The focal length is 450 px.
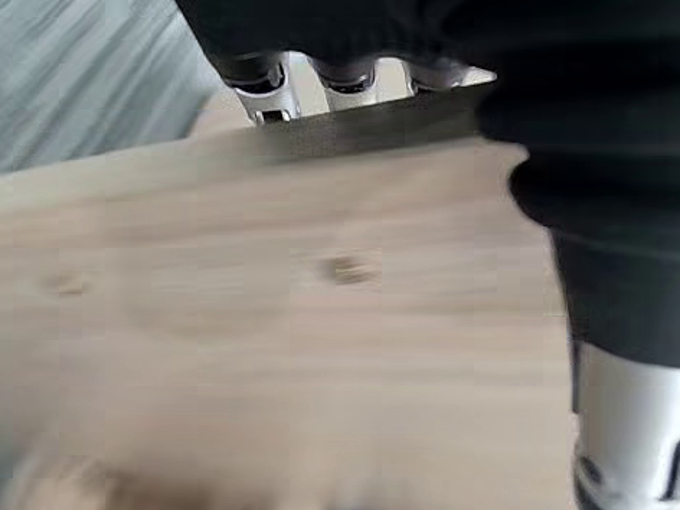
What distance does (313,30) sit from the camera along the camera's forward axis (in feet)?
0.303

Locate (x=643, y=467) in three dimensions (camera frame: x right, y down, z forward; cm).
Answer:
(5.1, 3.6, 6.8)

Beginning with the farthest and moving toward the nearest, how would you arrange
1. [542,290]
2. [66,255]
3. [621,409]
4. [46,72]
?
[46,72] → [66,255] → [542,290] → [621,409]

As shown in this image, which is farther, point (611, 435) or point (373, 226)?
point (373, 226)

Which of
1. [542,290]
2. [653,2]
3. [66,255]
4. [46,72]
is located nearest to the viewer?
[653,2]

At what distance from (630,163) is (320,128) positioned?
72 mm

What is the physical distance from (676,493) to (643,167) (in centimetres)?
5.9

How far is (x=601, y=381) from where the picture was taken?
2.71 inches

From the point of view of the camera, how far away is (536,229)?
0.099 metres

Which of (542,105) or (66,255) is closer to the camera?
(542,105)

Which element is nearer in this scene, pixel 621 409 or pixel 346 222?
pixel 621 409

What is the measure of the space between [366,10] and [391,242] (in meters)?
0.054

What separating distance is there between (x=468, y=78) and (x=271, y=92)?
5.8cm

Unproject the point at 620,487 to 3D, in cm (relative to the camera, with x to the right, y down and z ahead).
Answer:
(5.0, 4.2, 7.3)

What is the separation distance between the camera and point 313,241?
0.124m

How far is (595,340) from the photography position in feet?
0.219

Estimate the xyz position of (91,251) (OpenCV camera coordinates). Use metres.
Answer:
(-0.075, 0.000, 0.148)

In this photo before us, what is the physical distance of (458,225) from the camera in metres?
0.106

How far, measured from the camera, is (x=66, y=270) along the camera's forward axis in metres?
0.160

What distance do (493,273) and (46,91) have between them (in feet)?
2.957

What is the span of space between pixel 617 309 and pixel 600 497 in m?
0.044

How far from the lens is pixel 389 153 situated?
3.81 inches

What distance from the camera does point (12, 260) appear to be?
16.5cm
